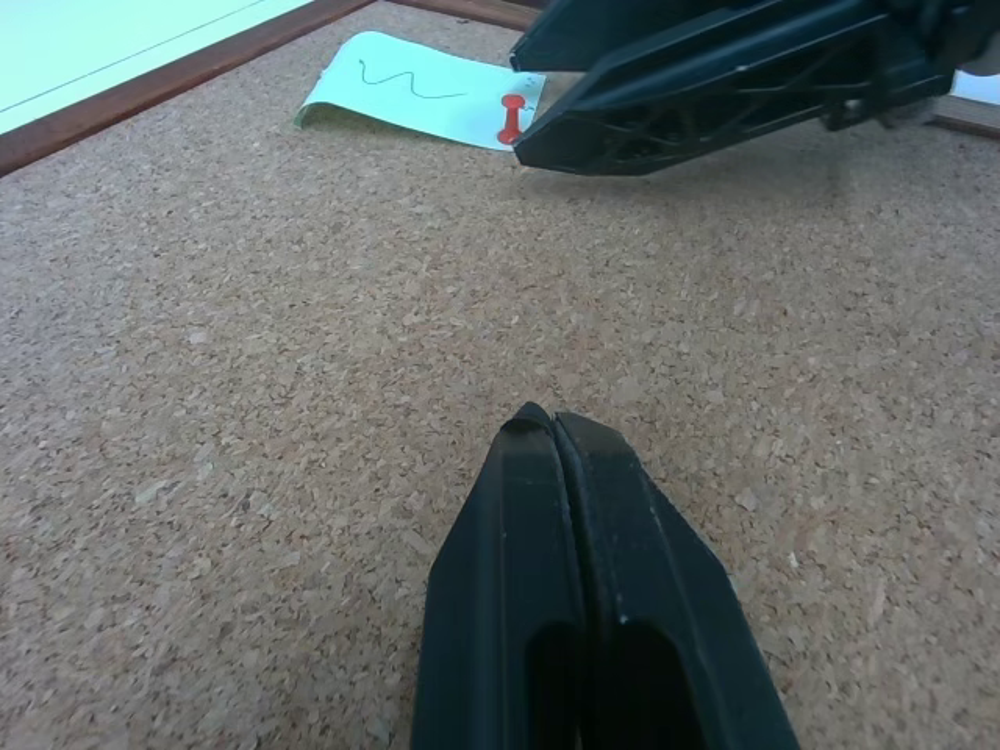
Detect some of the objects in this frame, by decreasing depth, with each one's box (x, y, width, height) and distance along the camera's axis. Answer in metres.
- light green paper note: [295, 31, 250, 119]; 0.193 m
- red push pin: [497, 94, 30, 51]; 0.189 m
- cork board: [0, 5, 1000, 745]; 0.121 m

